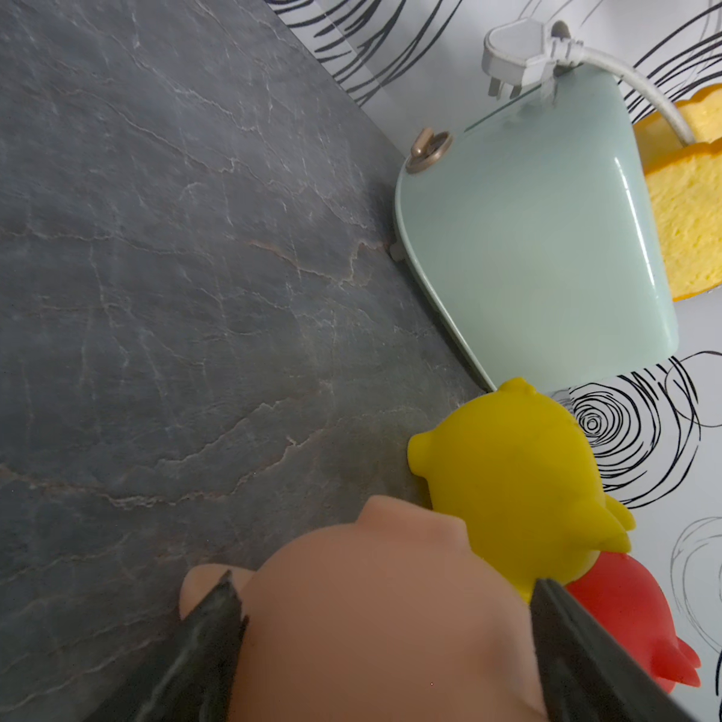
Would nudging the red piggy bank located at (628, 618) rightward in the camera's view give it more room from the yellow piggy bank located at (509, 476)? yes
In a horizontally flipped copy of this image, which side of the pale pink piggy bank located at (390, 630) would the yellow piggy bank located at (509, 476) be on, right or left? left
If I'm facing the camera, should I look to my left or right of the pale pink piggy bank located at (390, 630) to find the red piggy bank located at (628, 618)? left
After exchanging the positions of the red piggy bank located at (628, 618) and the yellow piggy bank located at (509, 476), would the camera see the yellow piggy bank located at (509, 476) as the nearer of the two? no
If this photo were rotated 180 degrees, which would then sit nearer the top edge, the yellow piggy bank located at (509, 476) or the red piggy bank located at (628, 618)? the red piggy bank
